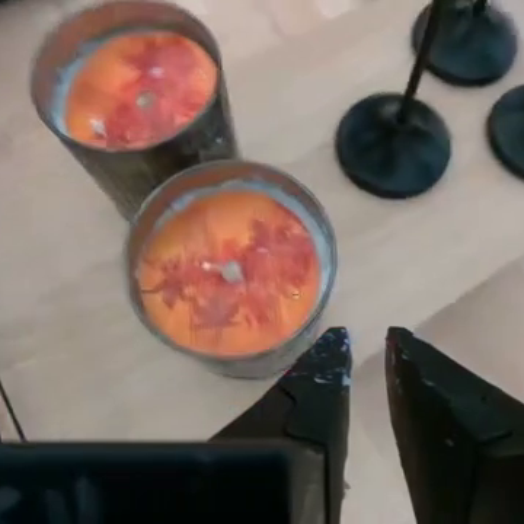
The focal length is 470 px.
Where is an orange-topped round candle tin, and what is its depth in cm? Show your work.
Pixel: (230, 255)
Edge pixels: (131, 230), (326, 298)
Size in the image = sqrt((326 - 131)^2 + (298 - 230)^2) = 207 px
Physical size: about 7.7 cm
Depth = focal length * physical size / size in the image = 470 * 7.7 / 207 = 17.5 cm
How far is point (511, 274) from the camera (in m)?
0.418
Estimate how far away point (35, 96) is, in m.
0.181
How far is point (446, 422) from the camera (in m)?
0.068
